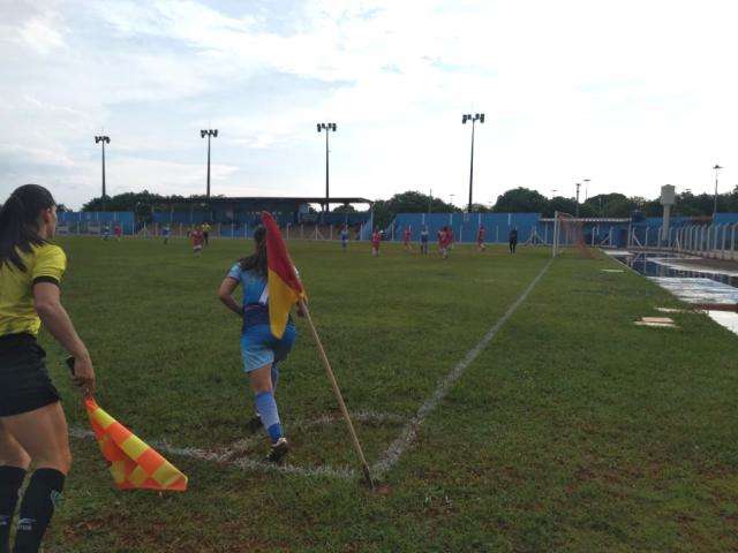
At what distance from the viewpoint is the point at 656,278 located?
19.1 metres

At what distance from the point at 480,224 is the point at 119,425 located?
58826mm

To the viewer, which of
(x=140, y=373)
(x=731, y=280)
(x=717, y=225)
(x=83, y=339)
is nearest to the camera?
(x=140, y=373)

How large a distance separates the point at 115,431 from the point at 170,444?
1.18m

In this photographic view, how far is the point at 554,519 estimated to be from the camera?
3.32m

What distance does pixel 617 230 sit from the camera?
57.7m

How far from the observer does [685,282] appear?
1761cm

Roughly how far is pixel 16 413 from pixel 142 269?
732 inches

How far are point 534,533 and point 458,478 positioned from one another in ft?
2.41

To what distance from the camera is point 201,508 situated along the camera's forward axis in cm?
346

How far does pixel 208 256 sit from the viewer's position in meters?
28.0

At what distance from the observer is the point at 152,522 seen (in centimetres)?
330

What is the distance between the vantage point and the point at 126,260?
78.6 ft

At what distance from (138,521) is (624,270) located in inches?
875

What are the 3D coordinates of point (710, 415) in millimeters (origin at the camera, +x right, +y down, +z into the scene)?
(3205, 1303, 5062)

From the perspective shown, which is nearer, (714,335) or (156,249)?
(714,335)

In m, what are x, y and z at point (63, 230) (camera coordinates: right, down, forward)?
(-43.88, -6.55, 77.69)

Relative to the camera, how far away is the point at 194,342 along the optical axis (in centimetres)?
792

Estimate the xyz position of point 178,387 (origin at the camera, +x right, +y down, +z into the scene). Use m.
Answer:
(-2.06, 1.20, 5.82)

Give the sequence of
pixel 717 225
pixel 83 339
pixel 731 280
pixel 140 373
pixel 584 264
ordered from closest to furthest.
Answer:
pixel 140 373 → pixel 83 339 → pixel 731 280 → pixel 584 264 → pixel 717 225

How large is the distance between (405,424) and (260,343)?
158 centimetres

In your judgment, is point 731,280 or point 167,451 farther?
point 731,280
